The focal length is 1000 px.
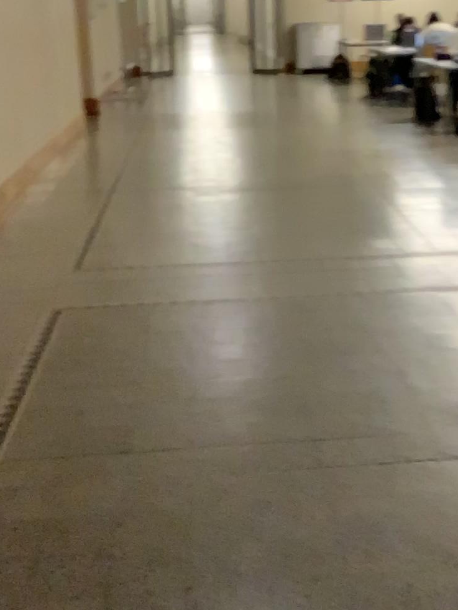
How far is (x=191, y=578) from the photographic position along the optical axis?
8.35 ft

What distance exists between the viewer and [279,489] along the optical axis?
296 cm

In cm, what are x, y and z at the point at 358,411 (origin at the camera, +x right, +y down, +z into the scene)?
(45, 37, 349)

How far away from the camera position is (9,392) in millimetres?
3793

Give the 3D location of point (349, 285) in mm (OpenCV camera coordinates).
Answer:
(596, -97, 4920)

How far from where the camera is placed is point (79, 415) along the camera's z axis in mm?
3555

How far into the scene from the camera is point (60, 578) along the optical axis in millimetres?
2578

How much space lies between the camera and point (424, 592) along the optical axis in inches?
95.7

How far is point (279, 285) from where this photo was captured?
4956 millimetres

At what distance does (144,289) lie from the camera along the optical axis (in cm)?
496

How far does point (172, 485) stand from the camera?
3027mm

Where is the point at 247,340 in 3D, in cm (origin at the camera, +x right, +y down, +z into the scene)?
(8, 15, 423)
